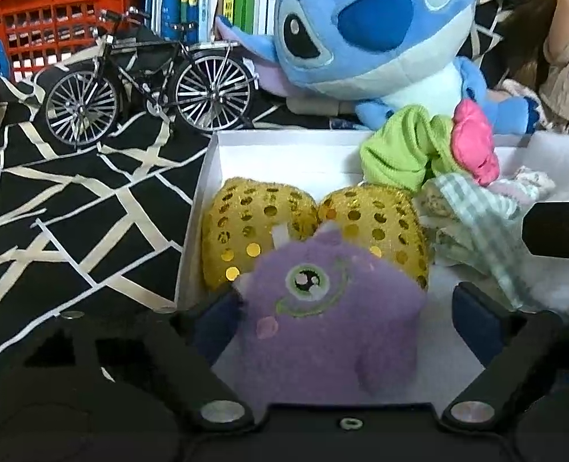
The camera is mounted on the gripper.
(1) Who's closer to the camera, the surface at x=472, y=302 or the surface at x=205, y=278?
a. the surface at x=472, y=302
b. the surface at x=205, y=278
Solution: a.
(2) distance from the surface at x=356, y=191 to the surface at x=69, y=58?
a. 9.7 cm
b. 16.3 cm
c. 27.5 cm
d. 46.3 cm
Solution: c.
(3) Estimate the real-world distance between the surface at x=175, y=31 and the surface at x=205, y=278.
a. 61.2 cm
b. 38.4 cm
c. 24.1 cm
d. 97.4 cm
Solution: c.
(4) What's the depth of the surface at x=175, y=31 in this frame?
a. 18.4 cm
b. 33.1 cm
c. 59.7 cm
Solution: b.
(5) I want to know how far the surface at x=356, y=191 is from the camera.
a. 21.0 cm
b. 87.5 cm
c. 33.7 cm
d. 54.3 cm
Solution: a.
